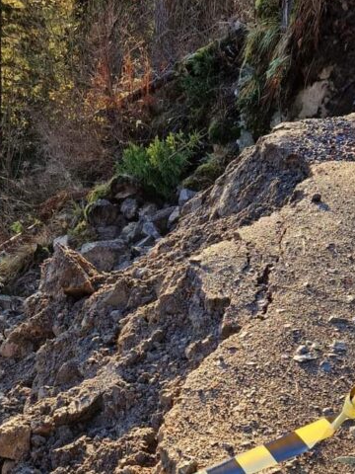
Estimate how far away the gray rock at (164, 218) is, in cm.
607.0
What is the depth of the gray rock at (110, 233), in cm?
659.8
